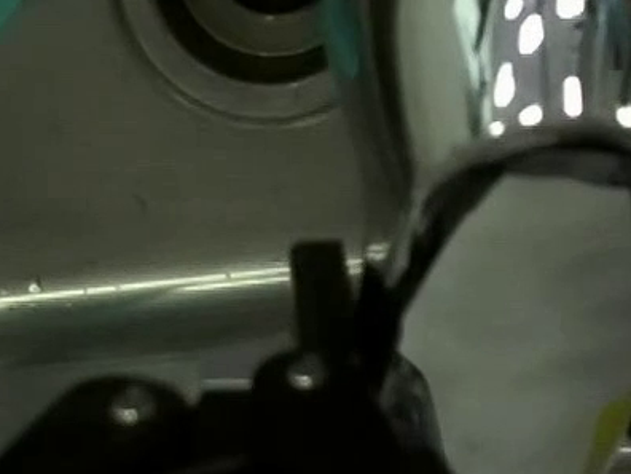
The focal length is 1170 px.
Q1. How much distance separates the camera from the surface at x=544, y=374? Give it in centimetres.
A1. 14.5

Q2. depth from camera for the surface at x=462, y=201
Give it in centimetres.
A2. 13.5

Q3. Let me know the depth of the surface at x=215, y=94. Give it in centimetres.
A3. 46.0

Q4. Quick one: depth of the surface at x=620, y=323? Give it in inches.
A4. 5.5

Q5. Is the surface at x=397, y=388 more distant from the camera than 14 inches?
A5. no

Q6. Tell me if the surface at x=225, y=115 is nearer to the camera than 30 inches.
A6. yes

